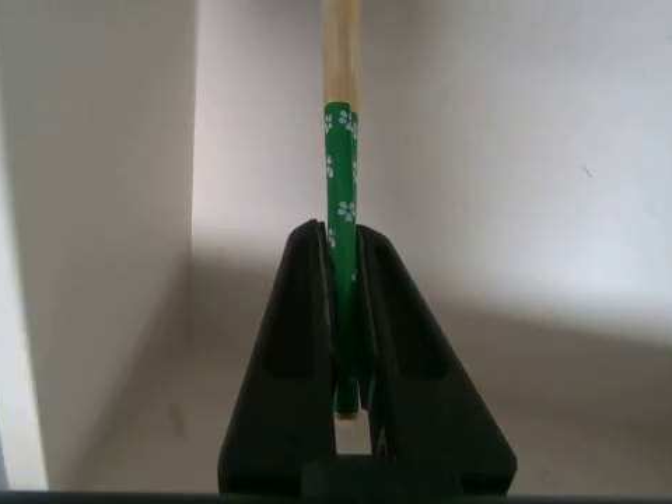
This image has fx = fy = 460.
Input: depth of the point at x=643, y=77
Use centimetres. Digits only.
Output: 22.5
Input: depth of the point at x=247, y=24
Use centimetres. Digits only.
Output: 23.4
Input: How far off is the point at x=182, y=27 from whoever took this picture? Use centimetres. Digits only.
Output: 22.4
